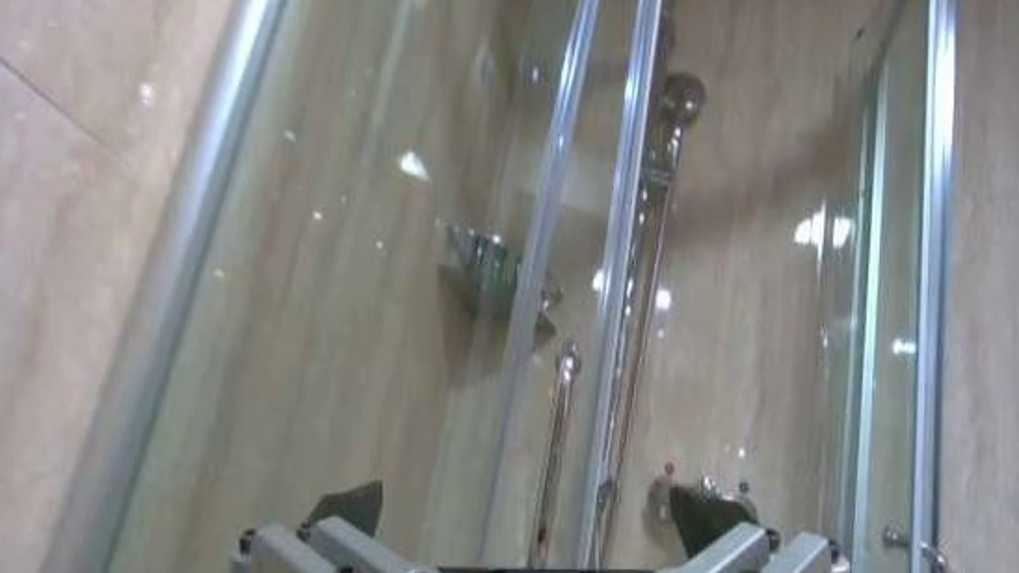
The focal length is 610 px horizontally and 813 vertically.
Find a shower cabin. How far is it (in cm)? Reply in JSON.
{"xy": [553, 233], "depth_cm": 51.4}
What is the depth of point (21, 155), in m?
0.47
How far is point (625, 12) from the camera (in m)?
0.56
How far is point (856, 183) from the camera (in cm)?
119.3
